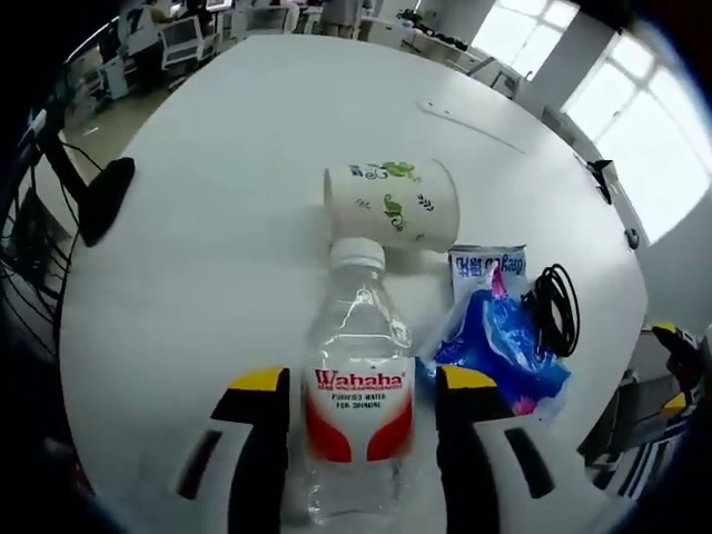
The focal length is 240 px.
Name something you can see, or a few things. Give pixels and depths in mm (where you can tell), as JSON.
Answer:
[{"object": "clear water bottle", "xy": [358, 412]}, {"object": "paper cup", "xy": [392, 204], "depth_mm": 133}, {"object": "white tabletop", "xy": [223, 200], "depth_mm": 165}, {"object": "blue plastic bag", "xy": [497, 350], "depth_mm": 128}]

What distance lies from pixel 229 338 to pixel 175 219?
113 millimetres

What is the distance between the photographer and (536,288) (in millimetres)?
196

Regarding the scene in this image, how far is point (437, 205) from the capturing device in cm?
13.8

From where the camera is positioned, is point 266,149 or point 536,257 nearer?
point 266,149

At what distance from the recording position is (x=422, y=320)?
16.6 centimetres

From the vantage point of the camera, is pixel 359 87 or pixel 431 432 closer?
pixel 431 432

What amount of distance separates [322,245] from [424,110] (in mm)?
321

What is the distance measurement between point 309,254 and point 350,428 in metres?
0.120

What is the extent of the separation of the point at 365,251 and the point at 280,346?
3.10 inches

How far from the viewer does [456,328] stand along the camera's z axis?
13.2 cm

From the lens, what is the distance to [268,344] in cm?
13.3

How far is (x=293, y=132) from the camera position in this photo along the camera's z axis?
0.219 meters

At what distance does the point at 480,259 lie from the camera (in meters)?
0.178

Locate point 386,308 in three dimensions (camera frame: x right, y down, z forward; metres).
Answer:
(0.011, 0.021, 0.114)

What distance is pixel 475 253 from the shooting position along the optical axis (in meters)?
0.177

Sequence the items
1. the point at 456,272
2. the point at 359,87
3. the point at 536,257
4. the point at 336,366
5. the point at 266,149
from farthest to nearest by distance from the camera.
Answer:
the point at 359,87 > the point at 536,257 > the point at 266,149 > the point at 456,272 > the point at 336,366

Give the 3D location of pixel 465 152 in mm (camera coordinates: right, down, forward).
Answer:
(151, -166, 294)
